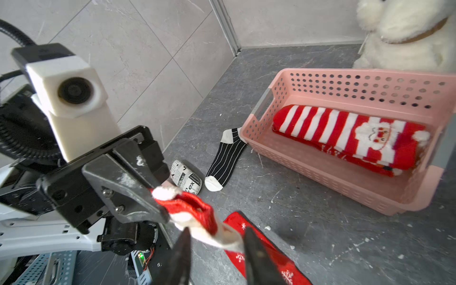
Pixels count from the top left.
1. Quick one: fingertip distance to the red snowflake sock at <288, 267>? Reply in plain English.
It measures 3.8 cm.
2. How far do I need to slide sideways to line up with the basket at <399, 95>? Reply in plain English.
About 32.2 cm right.
3. How much more must the gripper move forward for its fingers to be level with the basket? Reply in plain English.
23.2 cm or so.
